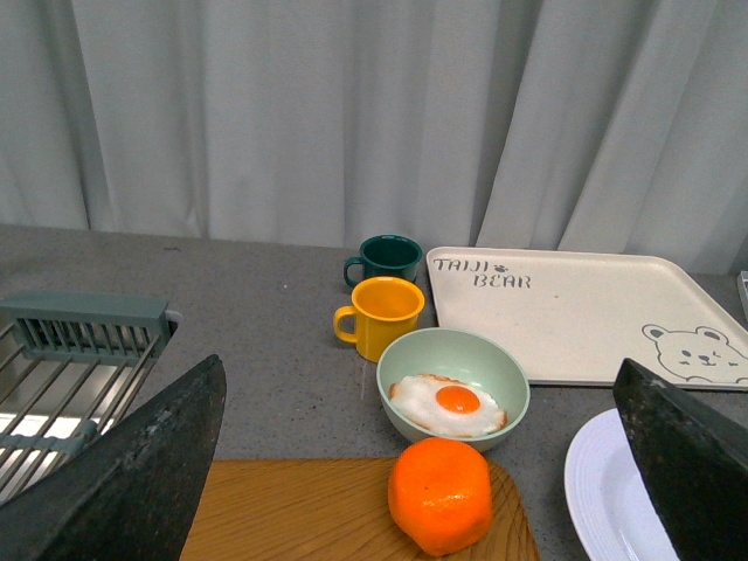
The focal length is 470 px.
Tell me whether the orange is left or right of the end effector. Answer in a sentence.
The answer is right.
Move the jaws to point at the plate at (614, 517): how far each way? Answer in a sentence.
Go 17.2 cm right and 25.7 cm down.
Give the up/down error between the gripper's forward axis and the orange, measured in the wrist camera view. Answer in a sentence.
I'd say 20.0 cm down.
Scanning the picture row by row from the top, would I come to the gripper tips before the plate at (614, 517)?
Yes.
